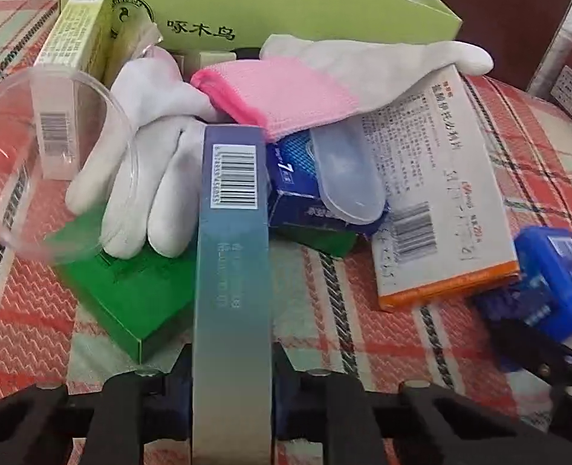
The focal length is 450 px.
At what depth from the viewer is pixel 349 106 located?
211 millimetres

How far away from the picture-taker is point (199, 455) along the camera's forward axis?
0.088 m

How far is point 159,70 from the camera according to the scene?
7.35 inches

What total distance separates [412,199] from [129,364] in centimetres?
14.1

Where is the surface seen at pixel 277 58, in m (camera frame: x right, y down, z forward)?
(-0.003, -0.097, 0.237)

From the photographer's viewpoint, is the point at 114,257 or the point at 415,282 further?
the point at 415,282

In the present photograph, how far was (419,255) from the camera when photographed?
7.57 inches

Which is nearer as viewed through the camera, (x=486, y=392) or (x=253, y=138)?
(x=253, y=138)

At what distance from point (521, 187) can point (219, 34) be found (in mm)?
269

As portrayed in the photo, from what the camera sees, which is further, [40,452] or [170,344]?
[170,344]

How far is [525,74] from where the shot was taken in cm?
50.9

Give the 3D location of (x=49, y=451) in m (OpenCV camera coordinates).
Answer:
(-0.044, 0.042, 0.070)

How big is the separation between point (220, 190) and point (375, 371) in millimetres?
106

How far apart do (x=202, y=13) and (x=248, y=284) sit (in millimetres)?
220

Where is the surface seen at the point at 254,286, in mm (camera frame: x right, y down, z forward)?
(-8, 14, 118)

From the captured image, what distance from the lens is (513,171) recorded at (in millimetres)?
356

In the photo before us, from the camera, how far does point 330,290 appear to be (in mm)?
208

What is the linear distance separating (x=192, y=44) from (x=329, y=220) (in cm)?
17.3

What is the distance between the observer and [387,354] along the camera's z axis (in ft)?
0.636

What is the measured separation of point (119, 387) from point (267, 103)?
0.149m

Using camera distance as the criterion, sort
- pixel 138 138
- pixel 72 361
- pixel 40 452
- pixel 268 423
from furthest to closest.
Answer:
pixel 138 138
pixel 72 361
pixel 268 423
pixel 40 452

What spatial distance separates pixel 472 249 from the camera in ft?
0.580

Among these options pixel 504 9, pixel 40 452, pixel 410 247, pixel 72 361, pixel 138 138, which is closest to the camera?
pixel 40 452
